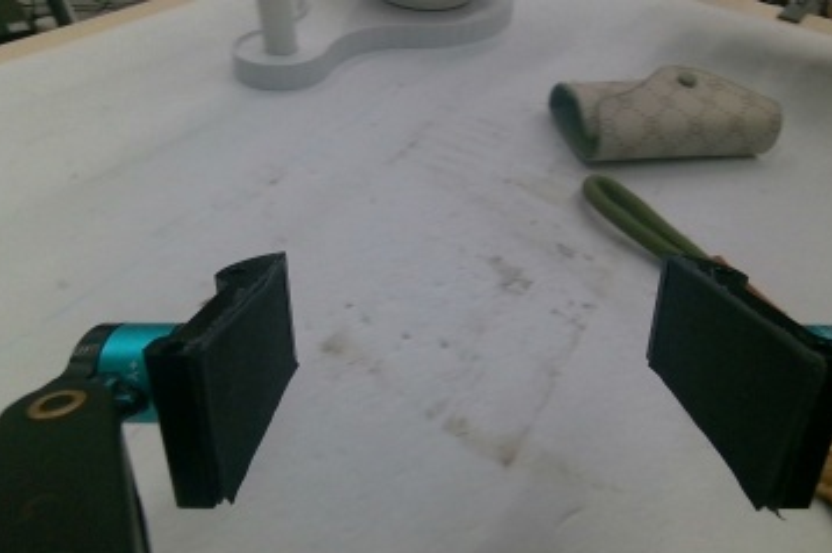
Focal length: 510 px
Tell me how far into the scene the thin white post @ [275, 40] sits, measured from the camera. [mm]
Maybe 295 mm.
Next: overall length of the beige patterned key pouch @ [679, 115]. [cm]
11.7 cm or so.
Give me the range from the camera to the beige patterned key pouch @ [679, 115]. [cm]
Roughly 25.6 cm.
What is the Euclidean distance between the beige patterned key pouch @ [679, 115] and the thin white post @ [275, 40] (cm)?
I get 22.9 cm.
